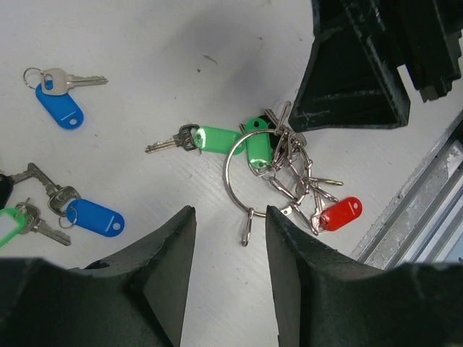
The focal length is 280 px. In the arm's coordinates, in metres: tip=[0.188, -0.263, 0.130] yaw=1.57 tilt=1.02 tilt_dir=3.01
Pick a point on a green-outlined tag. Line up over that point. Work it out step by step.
Green-outlined tag: pixel (7, 224)
Spot straight below the gripper: (208, 211)
Gap right in the picture ≈ -0.162 m
Gap up in the picture ≈ -0.011 m
Picture right, in the arm's axes = (cos(yaw), sin(yaw)) = (cos(1.57), sin(1.57)) = (0.001, 1.000)
Picture up, in the arm's axes = (-sin(yaw), cos(yaw)) = (-1.000, 0.001)
Move = gap right * picture right + gap up * picture up = -0.162 * (0.001, 1.000) + (-0.011) * (-1.000, 0.001) = (0.011, -0.162) m
New position = tip + move = (0.188, -0.263) + (0.011, -0.162) = (0.199, -0.425) m
Length of the move = sqrt(0.011^2 + (-0.162)^2) = 0.162 m
Already lined up (within 0.02 m)? 0.162 >= 0.02, so no
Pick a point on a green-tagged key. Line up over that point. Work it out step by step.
Green-tagged key: pixel (210, 139)
Spot straight below the gripper: (208, 211)
Gap right in the picture ≈ 0.000 m
Gap up in the picture ≈ 0.065 m
Picture right, in the arm's axes = (cos(yaw), sin(yaw)) = (cos(1.57), sin(1.57)) = (0.001, 1.000)
Picture up, in the arm's axes = (-sin(yaw), cos(yaw)) = (-1.000, 0.001)
Move = gap right * picture right + gap up * picture up = 0.000 * (0.001, 1.000) + 0.065 * (-1.000, 0.001) = (-0.065, 0.000) m
New position = tip + move = (0.188, -0.263) + (-0.065, 0.000) = (0.123, -0.263) m
Length of the move = sqrt((-0.065)^2 + 0.000^2) = 0.065 m
Already lined up (within 0.02 m)? 0.065 >= 0.02, so no
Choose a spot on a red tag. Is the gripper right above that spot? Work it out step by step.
Red tag: pixel (340, 214)
Spot straight below the gripper: (208, 211)
Gap right in the picture ≈ 0.129 m
Gap up in the picture ≈ -0.003 m
Picture right, in the arm's axes = (cos(yaw), sin(yaw)) = (cos(1.57), sin(1.57)) = (0.001, 1.000)
Picture up, in the arm's axes = (-sin(yaw), cos(yaw)) = (-1.000, 0.001)
Move = gap right * picture right + gap up * picture up = 0.129 * (0.001, 1.000) + (-0.003) * (-1.000, 0.001) = (0.003, 0.129) m
New position = tip + move = (0.188, -0.263) + (0.003, 0.129) = (0.191, -0.134) m
Length of the move = sqrt(0.003^2 + 0.129^2) = 0.129 m
Lined up (within 0.02 m)? 0.129 >= 0.02, so no
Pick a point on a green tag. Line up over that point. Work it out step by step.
Green tag: pixel (255, 148)
Spot straight below the gripper: (208, 211)
Gap right in the picture ≈ 0.042 m
Gap up in the picture ≈ 0.058 m
Picture right, in the arm's axes = (cos(yaw), sin(yaw)) = (cos(1.57), sin(1.57)) = (0.001, 1.000)
Picture up, in the arm's axes = (-sin(yaw), cos(yaw)) = (-1.000, 0.001)
Move = gap right * picture right + gap up * picture up = 0.042 * (0.001, 1.000) + 0.058 * (-1.000, 0.001) = (-0.058, 0.042) m
New position = tip + move = (0.188, -0.263) + (-0.058, 0.042) = (0.130, -0.221) m
Length of the move = sqrt((-0.058)^2 + 0.042^2) = 0.072 m
Already lined up (within 0.02 m)? 0.072 >= 0.02, so no
